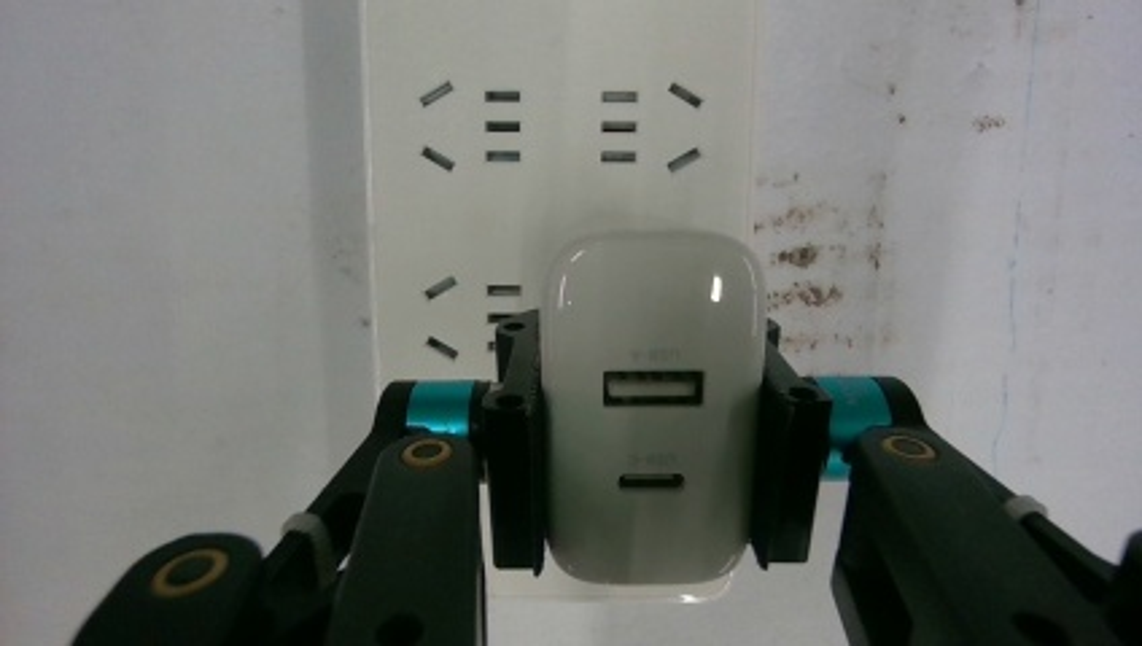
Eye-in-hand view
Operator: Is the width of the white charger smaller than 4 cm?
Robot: Yes.
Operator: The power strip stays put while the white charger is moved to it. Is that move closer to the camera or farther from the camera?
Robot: Farther.
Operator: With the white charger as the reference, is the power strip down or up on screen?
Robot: Up.
